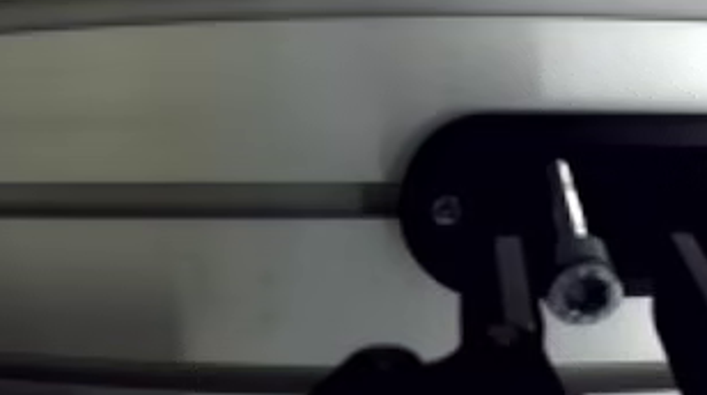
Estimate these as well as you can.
(1) What's the z-distance of point [464, 14] from the camera?
A. 33.3 centimetres
B. 20.9 centimetres
Solution: B.
(2) What distance separates point [292, 322] from point [671, 70]?
A. 11.7 centimetres
B. 25.4 centimetres
Solution: A.
(3) How far off is point [382, 10] from point [212, 44]?
A. 0.9 centimetres
B. 2.0 centimetres
C. 4.3 centimetres
D. 9.2 centimetres
Solution: C.
(4) Any idea how far point [464, 14] is from point [278, 251]?
A. 4.8 centimetres
B. 7.6 centimetres
Solution: B.
